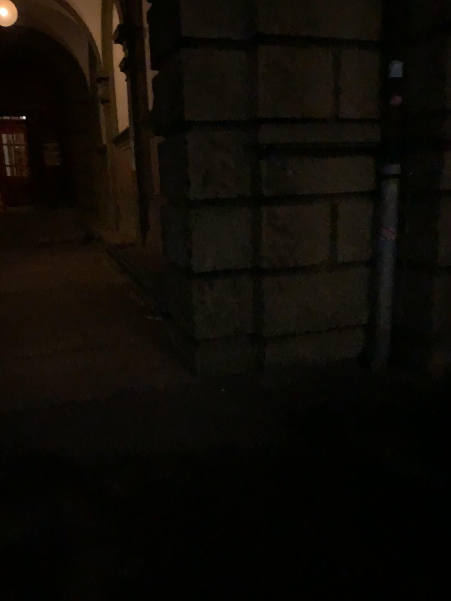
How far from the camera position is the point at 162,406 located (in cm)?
331

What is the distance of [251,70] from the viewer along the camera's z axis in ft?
10.8

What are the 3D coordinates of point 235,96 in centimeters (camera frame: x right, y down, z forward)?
(7, -133, 338)

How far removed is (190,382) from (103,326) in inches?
63.7

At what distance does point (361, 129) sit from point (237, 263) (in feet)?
4.24

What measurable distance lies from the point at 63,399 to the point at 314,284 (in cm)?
197

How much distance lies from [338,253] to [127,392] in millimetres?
1830

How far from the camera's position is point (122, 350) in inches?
171

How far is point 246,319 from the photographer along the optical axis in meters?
3.70

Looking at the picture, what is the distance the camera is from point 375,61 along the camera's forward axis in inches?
136

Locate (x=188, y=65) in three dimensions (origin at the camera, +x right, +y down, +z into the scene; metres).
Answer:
(-0.24, -1.48, 3.26)

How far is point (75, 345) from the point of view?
443 centimetres

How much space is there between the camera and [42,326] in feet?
16.0

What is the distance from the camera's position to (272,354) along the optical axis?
376 cm

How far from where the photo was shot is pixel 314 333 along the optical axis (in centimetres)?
381

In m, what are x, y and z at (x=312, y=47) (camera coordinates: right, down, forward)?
(0.58, -1.63, 3.32)
